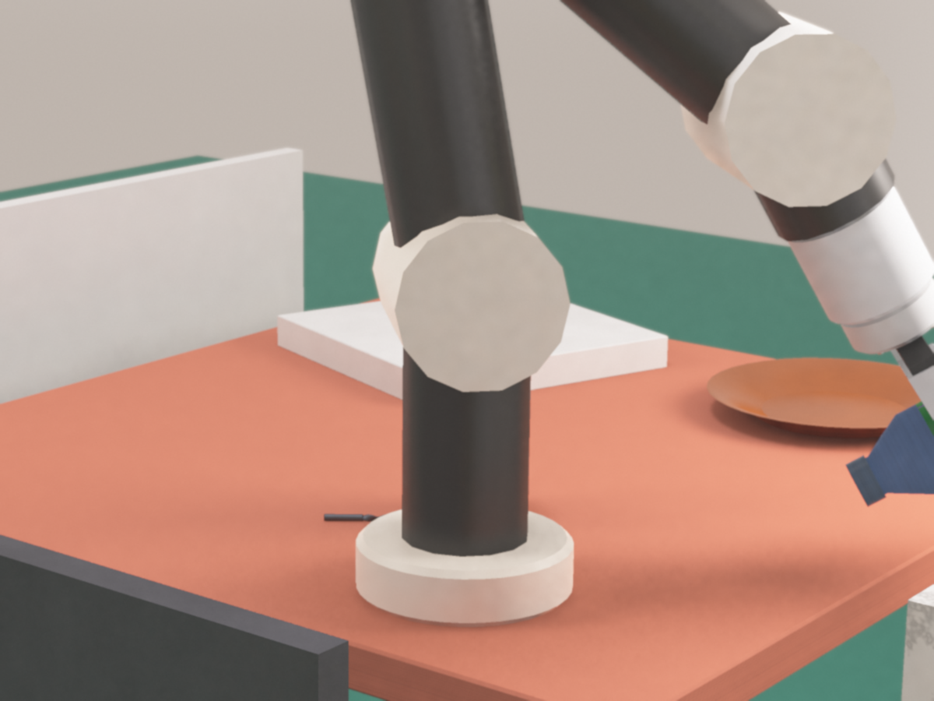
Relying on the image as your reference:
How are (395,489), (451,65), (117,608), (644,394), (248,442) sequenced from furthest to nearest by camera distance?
(644,394) > (248,442) > (395,489) > (451,65) > (117,608)

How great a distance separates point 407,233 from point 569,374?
1.841 feet

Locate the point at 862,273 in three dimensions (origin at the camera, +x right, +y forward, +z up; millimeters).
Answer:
(233, 1366, 46)

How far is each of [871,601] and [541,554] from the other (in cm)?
21.9

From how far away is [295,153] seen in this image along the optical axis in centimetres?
224.6

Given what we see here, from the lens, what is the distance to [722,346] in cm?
548.3

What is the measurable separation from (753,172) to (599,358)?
1.910ft

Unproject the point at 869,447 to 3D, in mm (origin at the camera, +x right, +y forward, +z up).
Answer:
(298, 1715, -72)

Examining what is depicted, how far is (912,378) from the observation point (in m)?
1.358

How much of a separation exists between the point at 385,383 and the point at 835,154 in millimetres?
602

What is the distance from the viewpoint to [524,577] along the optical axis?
4.438 ft

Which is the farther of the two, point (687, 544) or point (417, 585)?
point (687, 544)

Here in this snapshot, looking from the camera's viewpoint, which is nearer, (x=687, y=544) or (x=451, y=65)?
(x=451, y=65)

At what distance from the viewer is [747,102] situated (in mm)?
1307

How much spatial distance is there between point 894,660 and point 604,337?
6.022 feet

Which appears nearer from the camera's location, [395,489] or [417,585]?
[417,585]

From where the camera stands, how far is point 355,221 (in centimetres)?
686.9

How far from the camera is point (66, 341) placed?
6.696 ft

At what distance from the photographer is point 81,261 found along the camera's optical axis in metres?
2.040

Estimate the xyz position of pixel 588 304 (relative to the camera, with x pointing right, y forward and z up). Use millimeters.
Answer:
(310, 5883, 118)

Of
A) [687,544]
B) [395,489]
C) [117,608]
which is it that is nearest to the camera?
[117,608]

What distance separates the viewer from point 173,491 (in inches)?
62.68

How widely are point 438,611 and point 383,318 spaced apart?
2.121 feet
